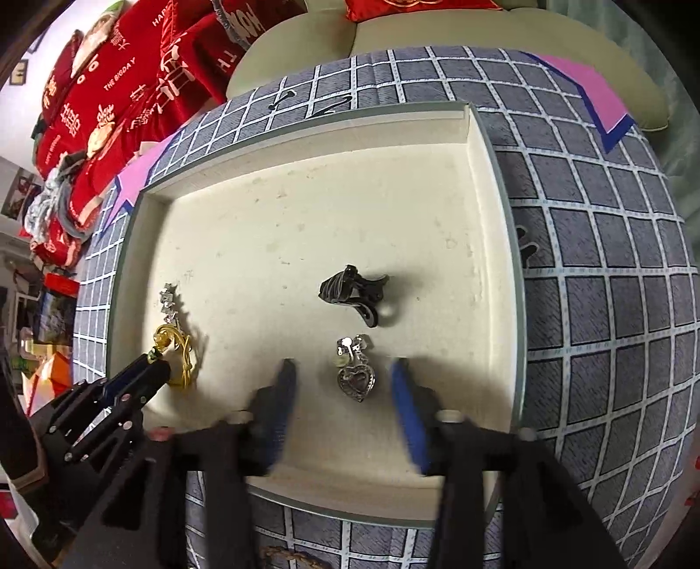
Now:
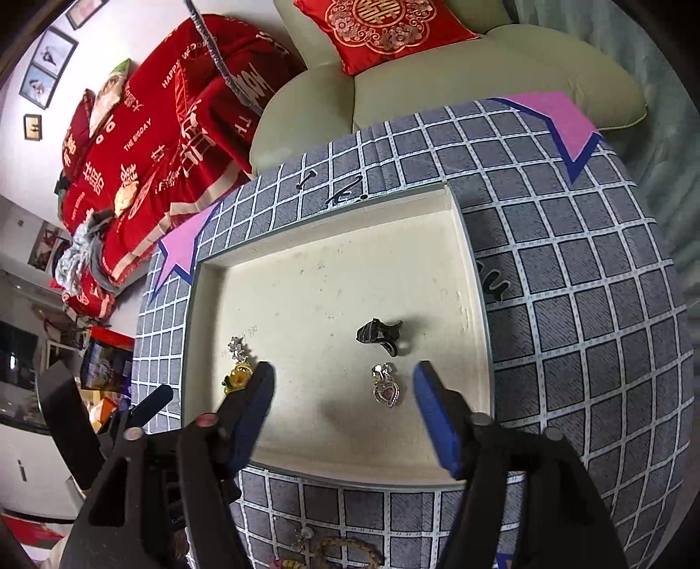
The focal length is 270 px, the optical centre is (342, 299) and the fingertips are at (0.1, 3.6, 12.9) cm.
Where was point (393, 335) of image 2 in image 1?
[373, 294]
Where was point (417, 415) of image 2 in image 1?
[398, 415]
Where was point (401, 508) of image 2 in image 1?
[364, 529]
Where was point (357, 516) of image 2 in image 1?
[307, 530]
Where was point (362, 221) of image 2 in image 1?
[344, 140]
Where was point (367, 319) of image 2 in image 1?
[337, 268]
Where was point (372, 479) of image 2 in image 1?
[329, 502]
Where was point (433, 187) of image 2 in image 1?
[446, 105]
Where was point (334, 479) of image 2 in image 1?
[281, 496]
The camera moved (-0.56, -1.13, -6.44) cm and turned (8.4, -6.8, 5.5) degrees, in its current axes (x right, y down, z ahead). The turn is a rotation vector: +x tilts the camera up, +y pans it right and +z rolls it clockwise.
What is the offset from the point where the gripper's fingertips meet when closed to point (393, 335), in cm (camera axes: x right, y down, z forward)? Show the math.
Same point in image 1: (373, 294)
Lens distortion: small
With the camera's turn undone = (373, 294) rotated by (-8.4, 6.8, -5.5) degrees = (408, 329)
Shift in x = 408 - 393 = 15 px
Pixels from centre = 408 - 342 = 66 px
Depth = (focal length * move right - pixels from centre * move ahead) / shift = (270 * (-0.56) - 66 * (-6.44)) / 15 = (-151.2 - (-425.04)) / 15 = 273.84 / 15 = 18.3 cm
Right of the camera = (x - centre x) * depth / focal length = (393 - 342) * 18.3 / 270 = 3.5 cm
Down from the camera = (y - centre y) * depth / focal length = (335 - 299) * 18.3 / 270 = 2.4 cm
From the fingertips = (right, down, depth) - fingertips = (3.5, 2.4, 18.3) - (0.1, 3.6, 12.9) = (3.4, -1.2, 5.4) cm
Would closing now pinch that exact spot? no
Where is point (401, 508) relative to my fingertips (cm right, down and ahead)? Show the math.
Same point in image 1: (364, 529)
Lens distortion: too large to triangulate
Depth by eye ~ 15.5 cm
Right of the camera ~ 4.4 cm
Down from the camera ~ 15.7 cm
From the fingertips = (right, down, depth) - fingertips = (4.4, 15.7, 15.5) - (0.1, 3.6, 12.9) = (4.3, 12.1, 2.6) cm
Would closing now pinch that exact spot? no
